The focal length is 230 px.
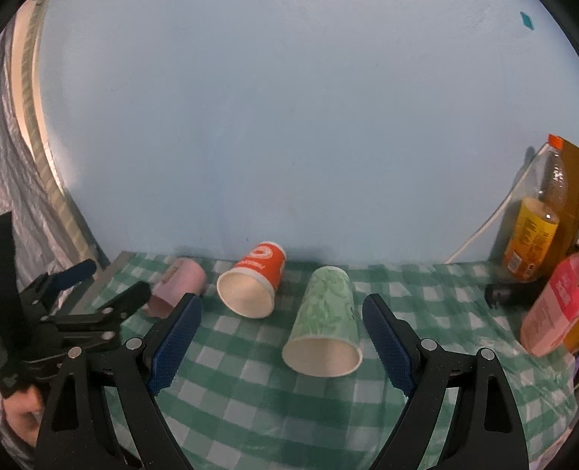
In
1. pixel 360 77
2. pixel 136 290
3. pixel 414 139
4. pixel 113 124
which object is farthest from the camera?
pixel 113 124

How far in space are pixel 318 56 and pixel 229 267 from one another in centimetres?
38.1

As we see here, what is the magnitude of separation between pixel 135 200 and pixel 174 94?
25.3cm

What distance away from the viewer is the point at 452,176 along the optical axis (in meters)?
0.271

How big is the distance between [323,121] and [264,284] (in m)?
0.225

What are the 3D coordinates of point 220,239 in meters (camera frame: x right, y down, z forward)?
(-0.132, 0.008, 0.427)

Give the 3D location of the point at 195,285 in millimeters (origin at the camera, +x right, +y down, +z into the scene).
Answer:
(-149, 81, 338)

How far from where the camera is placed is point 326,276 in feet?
0.956

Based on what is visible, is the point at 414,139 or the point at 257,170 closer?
the point at 414,139

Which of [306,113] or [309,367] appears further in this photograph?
[306,113]

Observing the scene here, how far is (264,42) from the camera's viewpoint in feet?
0.722

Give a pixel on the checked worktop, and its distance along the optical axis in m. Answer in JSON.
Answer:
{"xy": [255, 412], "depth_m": 0.205}

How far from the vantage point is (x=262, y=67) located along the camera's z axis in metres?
0.242

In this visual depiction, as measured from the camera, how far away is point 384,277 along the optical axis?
1.168 ft

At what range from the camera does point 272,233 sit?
395 millimetres

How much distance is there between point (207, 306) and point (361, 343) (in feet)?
0.806

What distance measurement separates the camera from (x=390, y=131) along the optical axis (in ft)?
0.858

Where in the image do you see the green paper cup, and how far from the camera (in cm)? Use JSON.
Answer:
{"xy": [326, 326], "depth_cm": 21.1}

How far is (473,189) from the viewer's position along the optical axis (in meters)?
0.271
